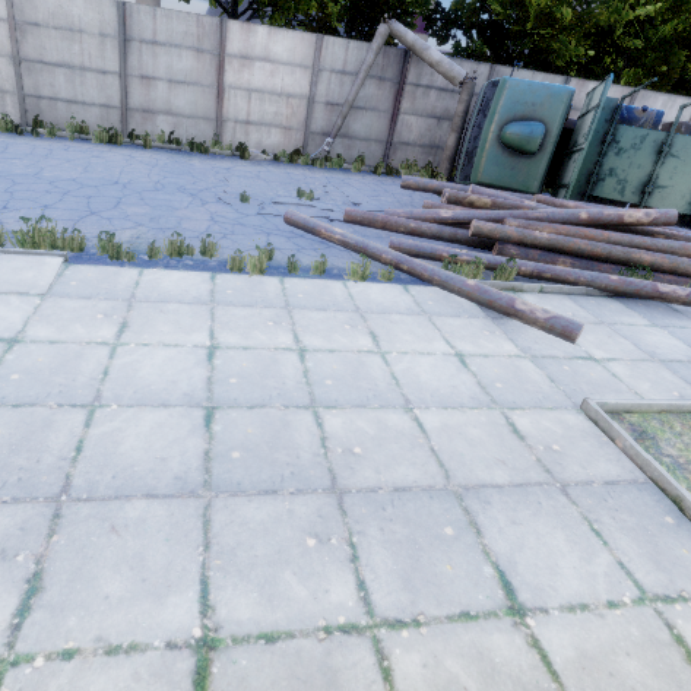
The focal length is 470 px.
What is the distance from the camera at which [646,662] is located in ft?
10.5

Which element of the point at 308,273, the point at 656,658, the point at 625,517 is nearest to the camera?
the point at 656,658

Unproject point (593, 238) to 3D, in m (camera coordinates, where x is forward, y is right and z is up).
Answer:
(9.42, 4.76, 2.11)

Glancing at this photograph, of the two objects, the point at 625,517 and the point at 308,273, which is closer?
the point at 625,517

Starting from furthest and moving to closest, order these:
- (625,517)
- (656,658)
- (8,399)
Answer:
(625,517) → (8,399) → (656,658)

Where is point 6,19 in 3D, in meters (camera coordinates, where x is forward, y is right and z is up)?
(11.43, -9.40, 9.03)

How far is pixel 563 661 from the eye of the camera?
3.10 m

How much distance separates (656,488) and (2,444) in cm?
557

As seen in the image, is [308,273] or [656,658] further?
[308,273]

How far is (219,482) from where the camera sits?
11.9 feet

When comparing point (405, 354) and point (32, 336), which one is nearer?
point (32, 336)

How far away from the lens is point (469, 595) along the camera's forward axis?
3.31m

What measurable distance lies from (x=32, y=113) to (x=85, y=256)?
33.6 ft

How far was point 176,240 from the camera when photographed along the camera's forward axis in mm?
6863

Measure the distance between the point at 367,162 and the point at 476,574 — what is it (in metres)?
15.0

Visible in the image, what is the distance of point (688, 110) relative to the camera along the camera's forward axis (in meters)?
17.9

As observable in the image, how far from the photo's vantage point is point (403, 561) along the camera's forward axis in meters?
3.41

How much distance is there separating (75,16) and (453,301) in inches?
526

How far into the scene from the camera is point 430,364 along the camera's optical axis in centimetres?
567

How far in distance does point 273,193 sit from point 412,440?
8366 millimetres

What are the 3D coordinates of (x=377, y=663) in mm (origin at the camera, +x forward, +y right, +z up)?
(2829, 162, -1782)

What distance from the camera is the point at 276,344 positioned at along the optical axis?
17.7 ft

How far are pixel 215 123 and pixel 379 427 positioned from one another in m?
13.3
